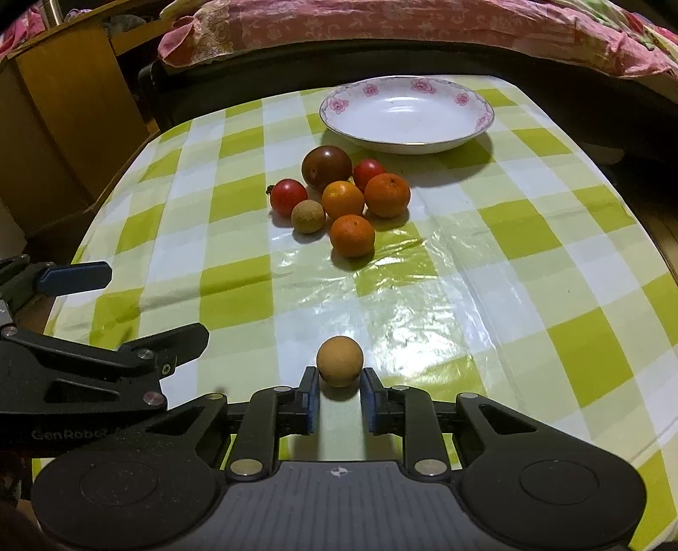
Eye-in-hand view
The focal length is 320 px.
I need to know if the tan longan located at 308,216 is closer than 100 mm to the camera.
No.
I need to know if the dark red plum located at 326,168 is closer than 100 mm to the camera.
No.
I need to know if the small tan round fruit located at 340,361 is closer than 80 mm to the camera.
No.
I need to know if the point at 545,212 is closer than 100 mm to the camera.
No.
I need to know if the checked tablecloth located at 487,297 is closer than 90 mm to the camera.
No.
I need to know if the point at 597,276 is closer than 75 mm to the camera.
No.
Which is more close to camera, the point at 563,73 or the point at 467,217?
The point at 467,217.
